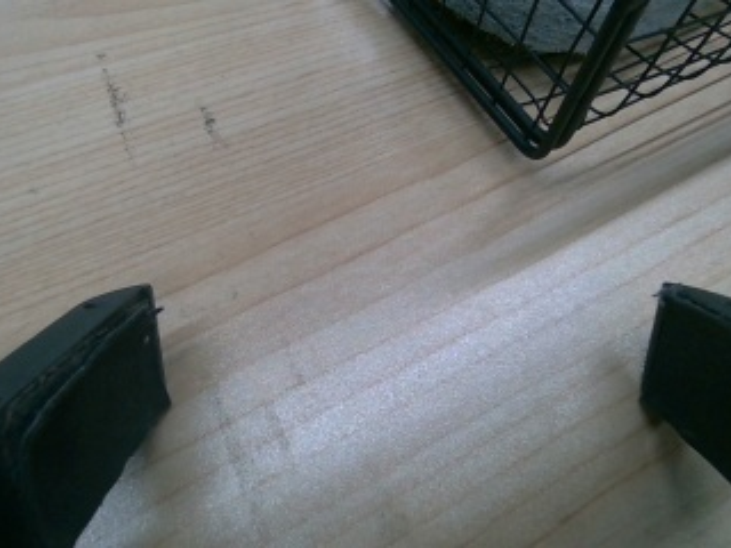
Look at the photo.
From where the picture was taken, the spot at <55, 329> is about 6.7 cm away.
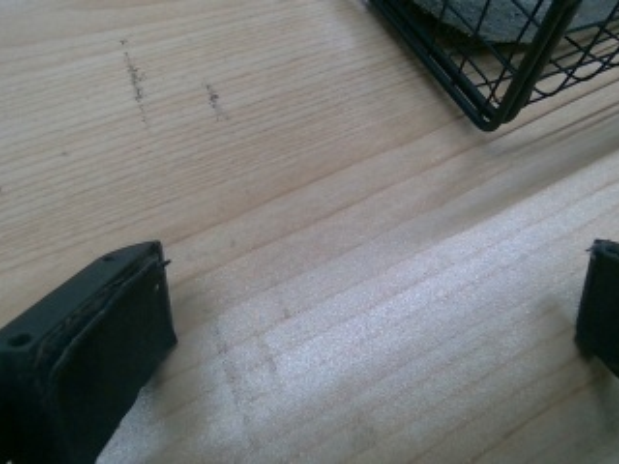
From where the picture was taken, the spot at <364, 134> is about 12.3 cm away.
